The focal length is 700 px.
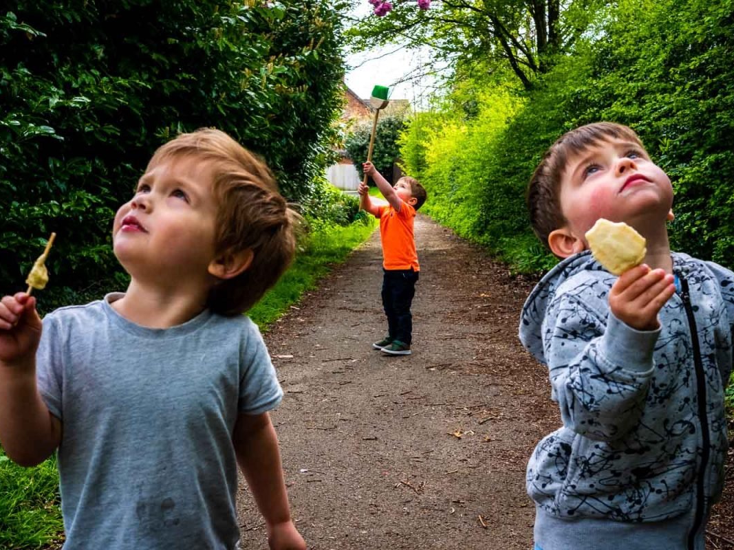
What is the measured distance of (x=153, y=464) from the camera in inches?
61.3

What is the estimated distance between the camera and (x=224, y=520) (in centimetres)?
168

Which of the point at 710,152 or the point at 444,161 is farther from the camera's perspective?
the point at 444,161

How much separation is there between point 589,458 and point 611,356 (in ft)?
1.05

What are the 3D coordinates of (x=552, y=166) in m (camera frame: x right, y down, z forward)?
(0.49, -0.29, 1.85)

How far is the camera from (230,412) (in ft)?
5.52

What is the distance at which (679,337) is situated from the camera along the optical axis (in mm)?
1553

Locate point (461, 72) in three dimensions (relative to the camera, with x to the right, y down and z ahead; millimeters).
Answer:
(2122, -4559, 15811)

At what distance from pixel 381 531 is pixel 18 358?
2511 mm

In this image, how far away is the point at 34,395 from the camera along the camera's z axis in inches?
57.3

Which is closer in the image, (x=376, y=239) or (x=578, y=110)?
(x=578, y=110)

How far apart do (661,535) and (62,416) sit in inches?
53.2

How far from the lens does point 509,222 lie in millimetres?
14060

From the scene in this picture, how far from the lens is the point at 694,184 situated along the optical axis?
221 inches

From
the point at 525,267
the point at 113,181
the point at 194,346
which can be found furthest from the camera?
the point at 525,267

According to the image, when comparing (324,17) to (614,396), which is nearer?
(614,396)

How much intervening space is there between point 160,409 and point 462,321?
724cm

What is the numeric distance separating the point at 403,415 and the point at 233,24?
419 centimetres

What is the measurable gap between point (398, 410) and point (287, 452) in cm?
111

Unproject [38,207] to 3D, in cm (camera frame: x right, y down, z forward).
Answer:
(-269, -55, 578)

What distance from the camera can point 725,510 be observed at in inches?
140

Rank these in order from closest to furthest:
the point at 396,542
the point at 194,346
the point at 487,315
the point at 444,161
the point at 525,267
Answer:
the point at 194,346 → the point at 396,542 → the point at 487,315 → the point at 525,267 → the point at 444,161

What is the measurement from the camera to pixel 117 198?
7153mm
